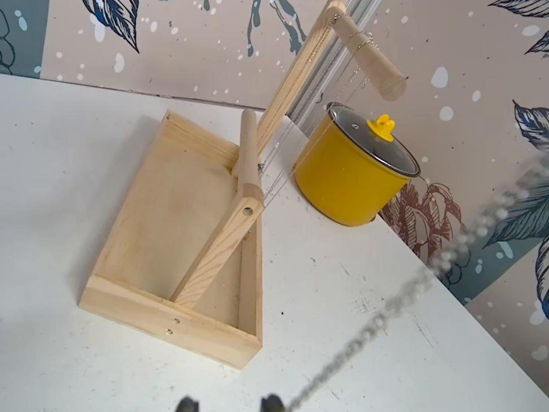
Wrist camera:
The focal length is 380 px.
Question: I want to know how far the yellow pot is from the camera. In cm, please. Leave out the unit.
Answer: 55.6

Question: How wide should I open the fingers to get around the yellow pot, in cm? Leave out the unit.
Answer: 16.8

